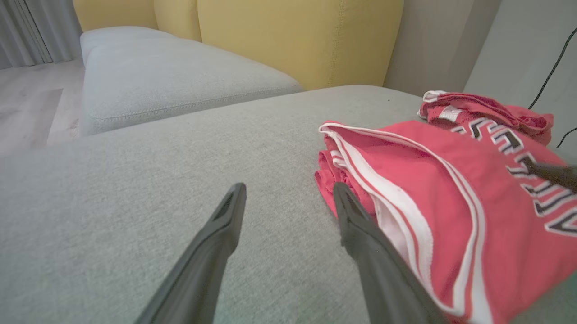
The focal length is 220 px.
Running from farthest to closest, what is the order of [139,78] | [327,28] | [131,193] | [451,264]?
1. [327,28]
2. [139,78]
3. [131,193]
4. [451,264]

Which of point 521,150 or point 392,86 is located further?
point 392,86

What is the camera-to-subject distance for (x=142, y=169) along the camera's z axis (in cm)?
19.5

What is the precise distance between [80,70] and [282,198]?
2.844m

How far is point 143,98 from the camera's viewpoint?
454 millimetres

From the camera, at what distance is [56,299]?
0.107 meters

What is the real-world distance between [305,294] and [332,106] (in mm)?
299

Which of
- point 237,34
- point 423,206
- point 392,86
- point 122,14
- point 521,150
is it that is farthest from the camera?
point 122,14

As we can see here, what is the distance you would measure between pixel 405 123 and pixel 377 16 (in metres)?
0.585

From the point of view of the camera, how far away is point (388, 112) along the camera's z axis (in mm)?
349

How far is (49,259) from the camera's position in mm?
123

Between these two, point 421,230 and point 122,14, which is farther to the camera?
point 122,14

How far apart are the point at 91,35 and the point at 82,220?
2.071 metres

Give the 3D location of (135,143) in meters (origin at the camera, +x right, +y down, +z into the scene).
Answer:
(-0.169, -0.031, 0.240)

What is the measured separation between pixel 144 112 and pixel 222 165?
35.0 centimetres

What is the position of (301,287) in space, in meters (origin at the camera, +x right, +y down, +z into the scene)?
(0.007, 0.065, 0.124)

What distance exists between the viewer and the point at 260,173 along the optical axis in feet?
0.648

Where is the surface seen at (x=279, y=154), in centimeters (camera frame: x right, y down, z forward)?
(-0.9, -1.8, 22.4)

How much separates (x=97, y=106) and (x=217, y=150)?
39.6 cm

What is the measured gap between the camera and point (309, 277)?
128 millimetres

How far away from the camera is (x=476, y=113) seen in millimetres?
260

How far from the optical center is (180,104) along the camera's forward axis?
1.557 feet
